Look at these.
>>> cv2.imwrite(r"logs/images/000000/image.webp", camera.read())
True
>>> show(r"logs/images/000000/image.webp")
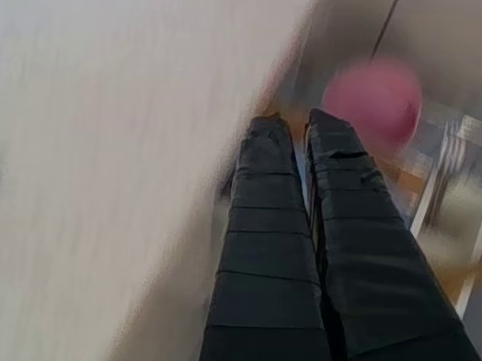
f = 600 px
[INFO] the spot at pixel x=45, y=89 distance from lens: 36 centimeters
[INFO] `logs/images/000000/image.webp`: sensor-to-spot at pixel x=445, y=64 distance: 77 centimeters
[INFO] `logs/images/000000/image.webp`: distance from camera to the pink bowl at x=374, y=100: 71 centimeters
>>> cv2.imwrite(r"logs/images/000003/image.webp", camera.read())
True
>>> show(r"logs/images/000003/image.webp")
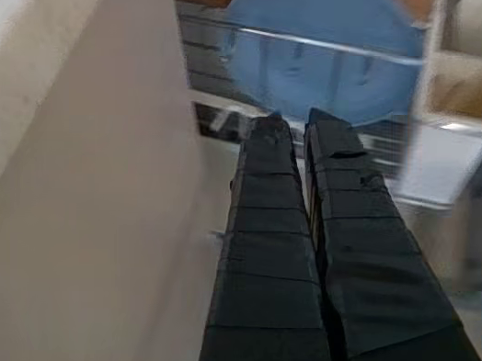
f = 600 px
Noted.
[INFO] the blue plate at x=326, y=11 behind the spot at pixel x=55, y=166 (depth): 23 centimeters
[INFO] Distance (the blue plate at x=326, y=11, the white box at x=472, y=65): 14 centimeters
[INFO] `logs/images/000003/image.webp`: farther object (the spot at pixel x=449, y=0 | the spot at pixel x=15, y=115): the spot at pixel x=449, y=0
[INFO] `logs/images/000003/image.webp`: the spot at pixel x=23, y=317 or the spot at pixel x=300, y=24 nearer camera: the spot at pixel x=23, y=317
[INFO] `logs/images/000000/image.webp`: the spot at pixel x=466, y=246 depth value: 67 centimeters
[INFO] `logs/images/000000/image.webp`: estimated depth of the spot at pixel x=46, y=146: 34 centimeters
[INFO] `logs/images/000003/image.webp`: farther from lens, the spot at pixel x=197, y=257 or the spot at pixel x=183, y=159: the spot at pixel x=197, y=257
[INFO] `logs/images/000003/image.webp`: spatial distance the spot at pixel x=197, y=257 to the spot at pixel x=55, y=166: 42 centimeters
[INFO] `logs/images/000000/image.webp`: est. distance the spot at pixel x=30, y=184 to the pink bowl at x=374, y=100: 48 centimeters
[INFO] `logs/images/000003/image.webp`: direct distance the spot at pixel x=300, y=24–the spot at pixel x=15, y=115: 40 centimeters
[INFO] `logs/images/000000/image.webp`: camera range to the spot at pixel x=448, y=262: 66 centimeters
